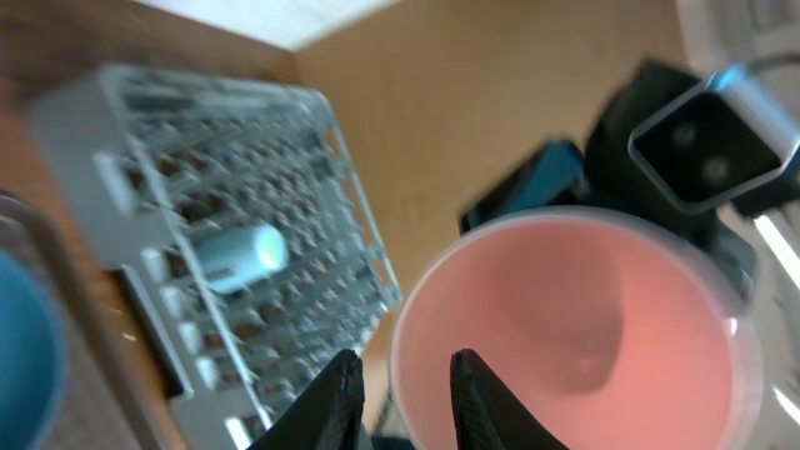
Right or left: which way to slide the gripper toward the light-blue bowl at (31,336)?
left

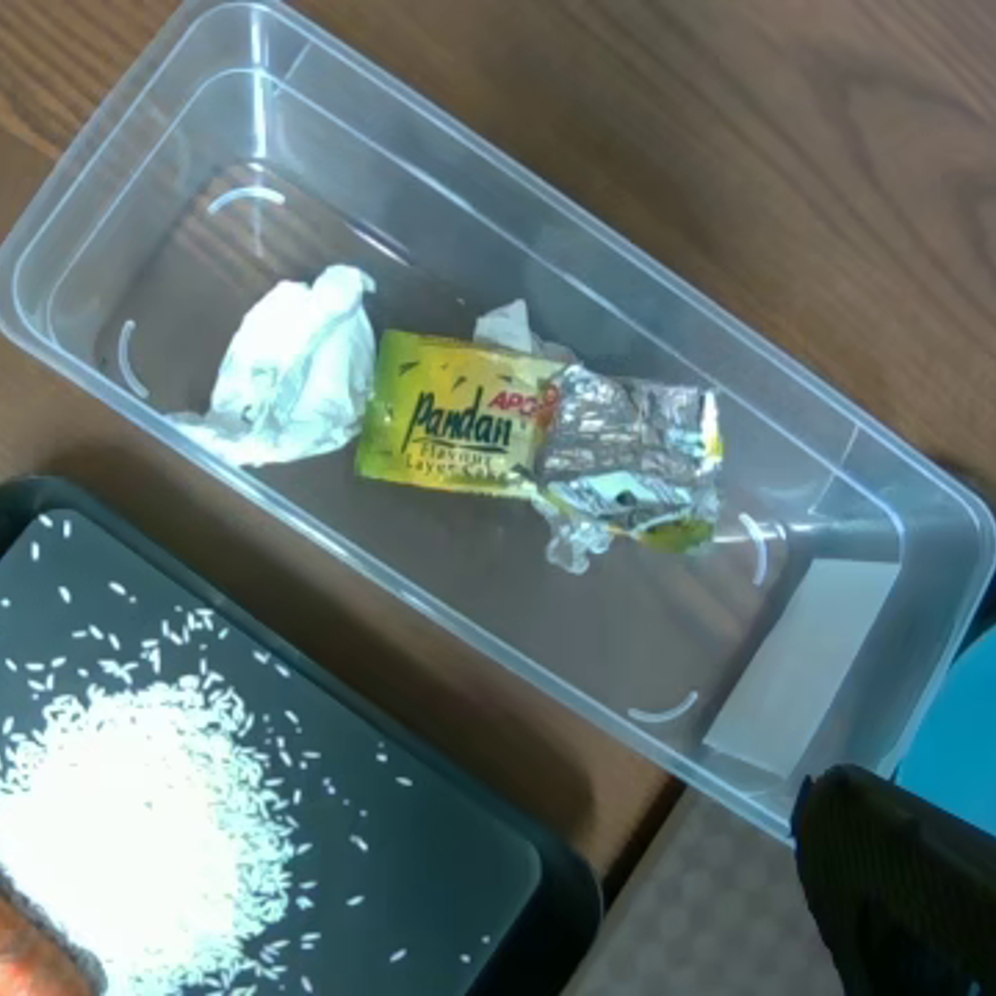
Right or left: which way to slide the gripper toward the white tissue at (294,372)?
left

